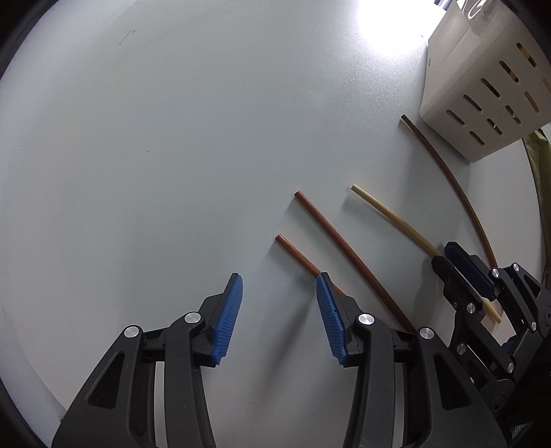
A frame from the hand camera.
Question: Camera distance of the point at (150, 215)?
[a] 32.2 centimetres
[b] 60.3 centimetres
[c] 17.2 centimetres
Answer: c

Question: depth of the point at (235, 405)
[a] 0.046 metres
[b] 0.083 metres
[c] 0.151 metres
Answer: c

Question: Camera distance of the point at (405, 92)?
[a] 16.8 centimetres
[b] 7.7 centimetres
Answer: a

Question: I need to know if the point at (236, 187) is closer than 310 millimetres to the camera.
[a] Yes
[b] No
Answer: a

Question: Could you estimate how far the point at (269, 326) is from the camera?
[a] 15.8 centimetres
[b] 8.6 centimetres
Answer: a

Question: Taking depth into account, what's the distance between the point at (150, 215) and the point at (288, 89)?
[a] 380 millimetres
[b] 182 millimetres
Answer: b

